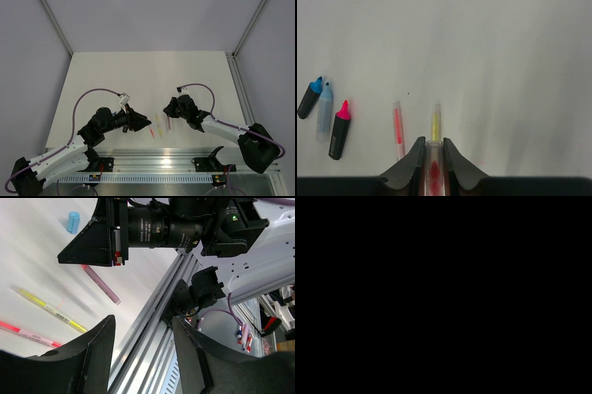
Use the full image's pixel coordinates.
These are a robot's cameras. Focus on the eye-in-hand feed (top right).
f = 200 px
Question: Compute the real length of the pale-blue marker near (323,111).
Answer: 10.7 cm.

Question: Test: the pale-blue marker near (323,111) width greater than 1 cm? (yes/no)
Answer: Yes.

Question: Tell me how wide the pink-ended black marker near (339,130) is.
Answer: 2.5 cm.

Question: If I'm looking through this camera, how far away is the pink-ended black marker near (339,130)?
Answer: 30.9 cm.

